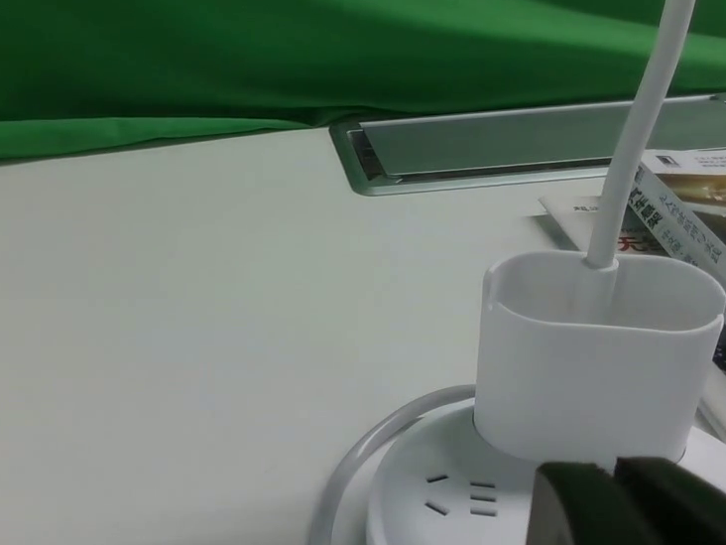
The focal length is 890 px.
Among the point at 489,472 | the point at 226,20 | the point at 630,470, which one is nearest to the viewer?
the point at 630,470

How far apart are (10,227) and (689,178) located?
0.375 meters

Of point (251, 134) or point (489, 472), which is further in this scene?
point (251, 134)

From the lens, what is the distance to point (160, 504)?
0.335 m

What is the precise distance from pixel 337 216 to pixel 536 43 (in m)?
0.194

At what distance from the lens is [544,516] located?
11.3cm

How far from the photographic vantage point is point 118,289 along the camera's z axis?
1.516 ft

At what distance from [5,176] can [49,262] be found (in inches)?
4.93

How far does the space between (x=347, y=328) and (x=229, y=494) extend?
0.388 feet

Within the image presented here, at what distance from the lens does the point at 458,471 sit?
30.8cm

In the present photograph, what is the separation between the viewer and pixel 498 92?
63.7 centimetres

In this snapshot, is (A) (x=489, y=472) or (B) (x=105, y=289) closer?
(A) (x=489, y=472)

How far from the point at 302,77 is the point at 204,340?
250 millimetres

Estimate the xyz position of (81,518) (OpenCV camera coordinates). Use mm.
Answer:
(-106, 93, 329)

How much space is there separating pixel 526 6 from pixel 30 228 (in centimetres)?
35.0

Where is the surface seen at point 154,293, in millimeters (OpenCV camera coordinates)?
(-109, 11, 459)

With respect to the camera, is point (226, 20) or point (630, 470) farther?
point (226, 20)

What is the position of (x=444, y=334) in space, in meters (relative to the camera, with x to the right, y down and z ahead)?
(0.038, 0.029, 0.428)

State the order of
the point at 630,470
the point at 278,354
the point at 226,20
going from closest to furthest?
1. the point at 630,470
2. the point at 278,354
3. the point at 226,20

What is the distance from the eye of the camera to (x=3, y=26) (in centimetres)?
55.9

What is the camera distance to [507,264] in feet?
1.032

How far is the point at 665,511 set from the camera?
4.11 inches

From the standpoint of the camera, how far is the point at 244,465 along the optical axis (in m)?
0.355
